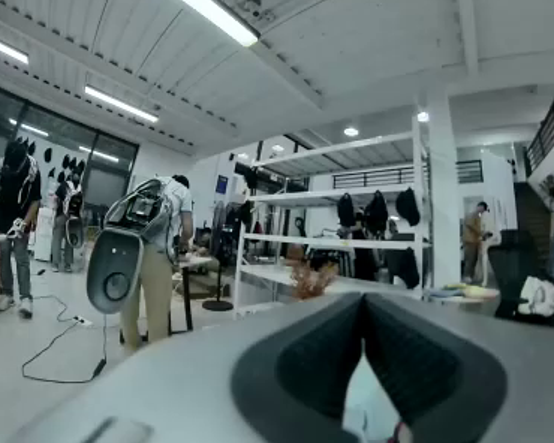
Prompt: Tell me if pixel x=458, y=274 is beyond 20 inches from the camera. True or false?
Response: true

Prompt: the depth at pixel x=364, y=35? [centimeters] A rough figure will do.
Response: 158 centimeters

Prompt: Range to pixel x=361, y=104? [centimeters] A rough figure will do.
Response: 240 centimeters

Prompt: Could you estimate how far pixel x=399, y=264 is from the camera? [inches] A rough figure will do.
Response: 53 inches

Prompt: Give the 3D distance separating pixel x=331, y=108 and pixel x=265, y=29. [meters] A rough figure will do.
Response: 1.34 meters

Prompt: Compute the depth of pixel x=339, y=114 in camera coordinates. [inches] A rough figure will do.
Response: 107 inches

